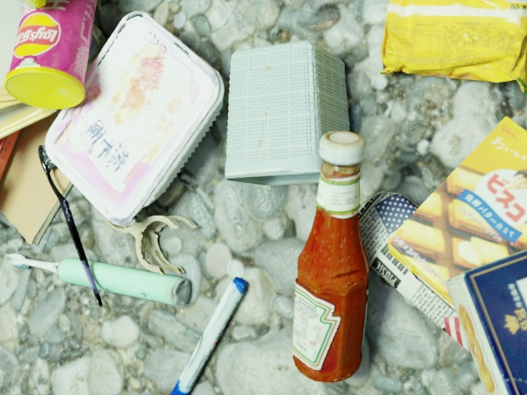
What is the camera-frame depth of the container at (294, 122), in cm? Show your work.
Opposite edges: (288, 42), (288, 184)
Actual size across the view: about 12.1 cm
Size in pixels = 184 - 42 = 142 px
Focal length: about 770 px
Depth = focal length * actual size / size in pixels = 770 * 12.1 / 142 = 65.6 cm
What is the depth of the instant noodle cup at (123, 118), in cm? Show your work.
Opposite edges: (186, 45), (82, 195)
Actual size across the view: about 17.5 cm
Size in pixels = sqrt((186 - 82)^2 + (195 - 45)^2) = 183 px
Depth = focal length * actual size / size in pixels = 770 * 17.5 / 183 = 73.6 cm
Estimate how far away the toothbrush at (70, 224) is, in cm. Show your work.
Opposite edges: (40, 146), (102, 303)
Actual size across the view: about 16.9 cm
Size in pixels = sqrt((102 - 40)^2 + (303 - 146)^2) = 169 px
Depth = focal length * actual size / size in pixels = 770 * 16.9 / 169 = 77.0 cm
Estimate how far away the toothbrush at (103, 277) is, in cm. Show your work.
Opposite edges: (5, 256), (191, 293)
Actual size across the view: about 18.9 cm
Size in pixels = sqrt((191 - 5)^2 + (293 - 256)^2) = 190 px
Depth = focal length * actual size / size in pixels = 770 * 18.9 / 190 = 76.6 cm
